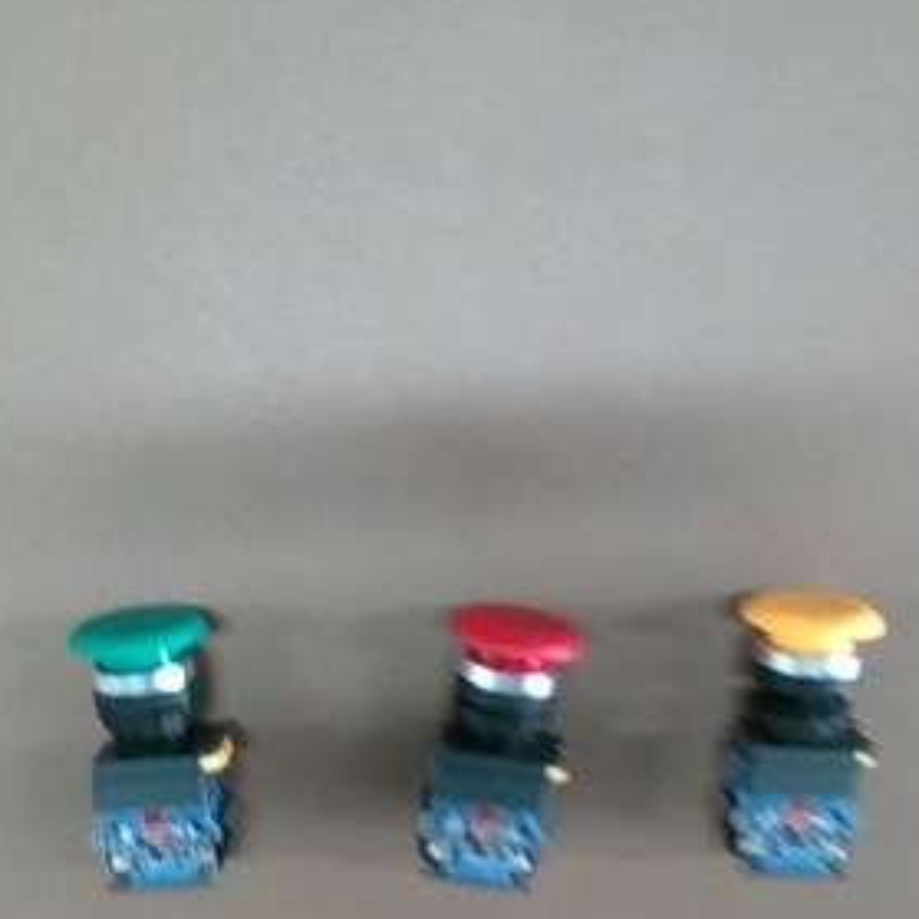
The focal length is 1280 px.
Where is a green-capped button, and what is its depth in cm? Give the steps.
Location: (146, 637)
Opposite edges: (70, 645), (208, 632)
Size in the image = √((208 − 70)² + (645 − 632)²) = 139 px
Real size ≈ 3.8 cm
Distance from the camera = focal length × real size / size in the image = 1280 × 3.8 / 139 = 35.0 cm
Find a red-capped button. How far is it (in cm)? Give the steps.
Location: (505, 637)
Opposite edges: (453, 628), (580, 649)
Size in the image = √((580 − 453)² + (649 − 628)²) = 129 px
Real size ≈ 3.6 cm
Distance from the camera = focal length × real size / size in the image = 1280 × 3.6 / 129 = 35.7 cm
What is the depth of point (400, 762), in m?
0.396
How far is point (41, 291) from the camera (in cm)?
36.3
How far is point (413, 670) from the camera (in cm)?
38.9
